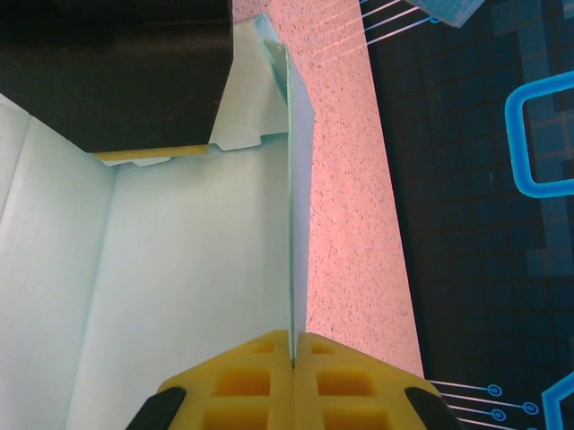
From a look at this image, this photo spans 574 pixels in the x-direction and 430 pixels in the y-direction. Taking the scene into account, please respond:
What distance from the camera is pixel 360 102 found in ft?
1.399

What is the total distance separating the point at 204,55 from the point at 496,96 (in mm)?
446

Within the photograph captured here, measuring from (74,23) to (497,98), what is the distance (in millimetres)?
464

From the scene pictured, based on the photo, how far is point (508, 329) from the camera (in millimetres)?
457

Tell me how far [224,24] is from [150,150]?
4.8 centimetres

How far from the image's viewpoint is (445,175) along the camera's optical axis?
0.465 meters

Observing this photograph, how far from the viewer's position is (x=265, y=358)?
7.4cm

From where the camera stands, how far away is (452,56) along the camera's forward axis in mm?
434

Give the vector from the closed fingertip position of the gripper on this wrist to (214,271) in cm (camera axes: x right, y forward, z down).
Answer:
(-3.1, 4.8, -1.3)

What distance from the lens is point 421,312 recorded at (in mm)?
518

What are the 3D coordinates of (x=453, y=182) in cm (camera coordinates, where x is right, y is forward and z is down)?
(21.8, 46.1, -4.8)

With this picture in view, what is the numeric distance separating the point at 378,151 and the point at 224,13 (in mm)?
405

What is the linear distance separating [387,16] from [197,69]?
18.81 inches

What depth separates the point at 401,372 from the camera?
2.70 inches

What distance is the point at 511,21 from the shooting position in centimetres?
39.5

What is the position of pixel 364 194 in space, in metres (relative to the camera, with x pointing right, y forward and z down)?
(0.088, 0.404, -0.027)

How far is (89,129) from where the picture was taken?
0.315 ft

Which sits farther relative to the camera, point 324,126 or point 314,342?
point 324,126

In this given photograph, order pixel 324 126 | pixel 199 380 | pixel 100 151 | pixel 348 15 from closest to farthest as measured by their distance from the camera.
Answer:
pixel 199 380 → pixel 100 151 → pixel 324 126 → pixel 348 15

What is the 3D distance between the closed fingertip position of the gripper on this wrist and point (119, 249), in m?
0.098

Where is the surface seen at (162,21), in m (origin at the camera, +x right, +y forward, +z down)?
(-0.027, 0.076, -0.043)

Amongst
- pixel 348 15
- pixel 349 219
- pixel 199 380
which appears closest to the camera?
pixel 199 380

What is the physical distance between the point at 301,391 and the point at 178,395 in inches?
0.86

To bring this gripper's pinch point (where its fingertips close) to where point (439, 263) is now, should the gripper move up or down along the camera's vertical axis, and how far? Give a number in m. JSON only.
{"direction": "down", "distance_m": 0.029}

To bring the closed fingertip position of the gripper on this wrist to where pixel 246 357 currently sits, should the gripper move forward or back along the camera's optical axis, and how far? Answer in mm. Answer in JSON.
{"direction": "back", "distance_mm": 18}

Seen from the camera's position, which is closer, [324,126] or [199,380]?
[199,380]

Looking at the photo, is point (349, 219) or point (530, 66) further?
point (530, 66)
